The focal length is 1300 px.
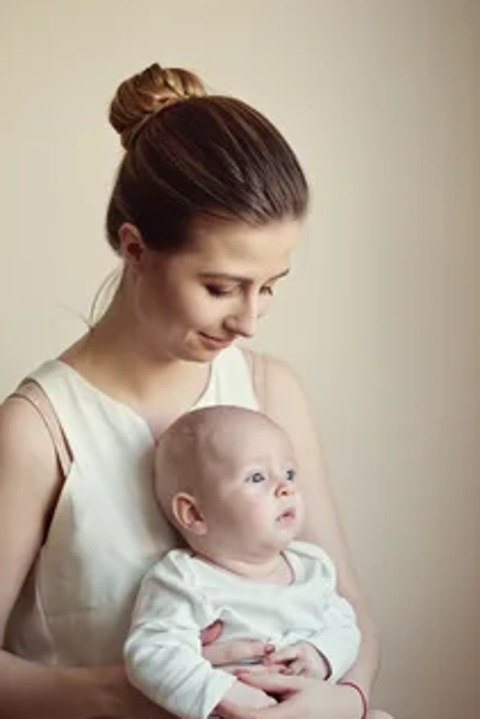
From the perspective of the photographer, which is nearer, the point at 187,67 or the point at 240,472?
the point at 240,472

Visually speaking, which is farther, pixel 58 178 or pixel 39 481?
pixel 58 178

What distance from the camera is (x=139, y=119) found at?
62.6 inches

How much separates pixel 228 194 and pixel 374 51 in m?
0.78

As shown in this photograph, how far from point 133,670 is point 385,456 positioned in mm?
930

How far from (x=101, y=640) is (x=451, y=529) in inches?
34.1

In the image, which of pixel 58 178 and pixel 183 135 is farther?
pixel 58 178

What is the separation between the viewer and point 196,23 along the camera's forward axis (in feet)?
6.97

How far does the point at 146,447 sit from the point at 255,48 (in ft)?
2.74

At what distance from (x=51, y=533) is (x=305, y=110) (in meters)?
0.92

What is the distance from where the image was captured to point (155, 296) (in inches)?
59.9

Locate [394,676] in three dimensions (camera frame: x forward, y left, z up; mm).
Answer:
(2206, -266, -546)

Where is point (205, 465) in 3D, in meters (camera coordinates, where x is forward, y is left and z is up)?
(1.44, 0.04, -0.12)

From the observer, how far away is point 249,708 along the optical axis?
133cm

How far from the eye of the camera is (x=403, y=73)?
2132mm

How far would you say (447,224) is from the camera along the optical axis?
2138 millimetres

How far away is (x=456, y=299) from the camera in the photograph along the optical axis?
84.4 inches

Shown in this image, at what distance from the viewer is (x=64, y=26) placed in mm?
2116

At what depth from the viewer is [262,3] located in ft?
6.98

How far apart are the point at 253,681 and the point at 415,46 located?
1.16m

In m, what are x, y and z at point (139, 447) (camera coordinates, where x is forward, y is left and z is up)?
(1.56, 0.12, -0.10)
